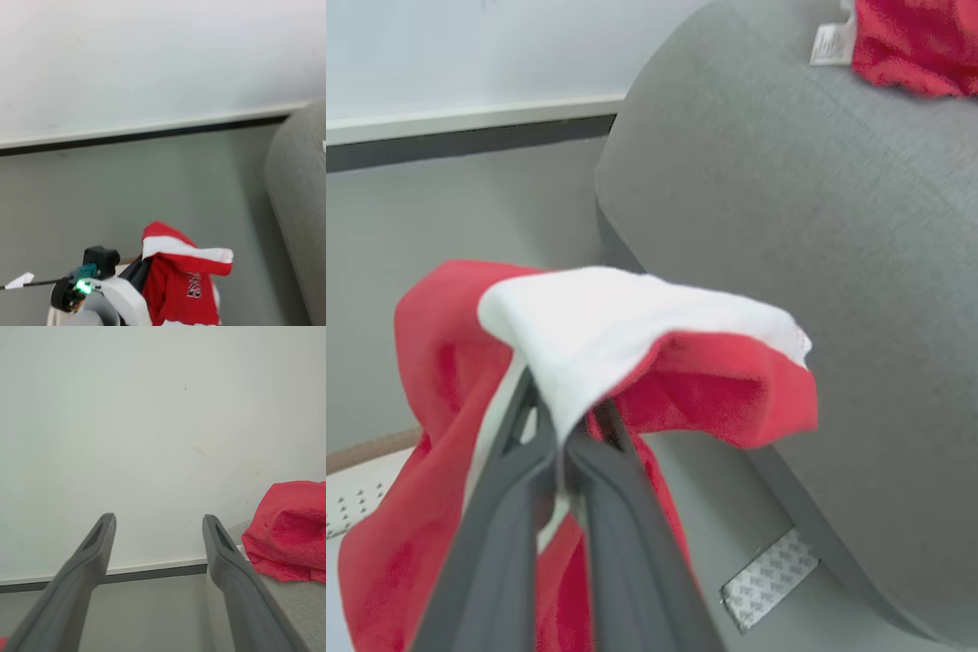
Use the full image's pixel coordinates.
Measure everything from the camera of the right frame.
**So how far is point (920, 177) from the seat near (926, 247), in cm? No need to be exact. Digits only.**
5

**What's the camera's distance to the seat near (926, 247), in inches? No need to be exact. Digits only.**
14

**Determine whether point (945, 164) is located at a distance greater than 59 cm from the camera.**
No.

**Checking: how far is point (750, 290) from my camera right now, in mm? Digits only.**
438

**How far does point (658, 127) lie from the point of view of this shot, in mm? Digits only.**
471

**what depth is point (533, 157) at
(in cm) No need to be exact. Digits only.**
74

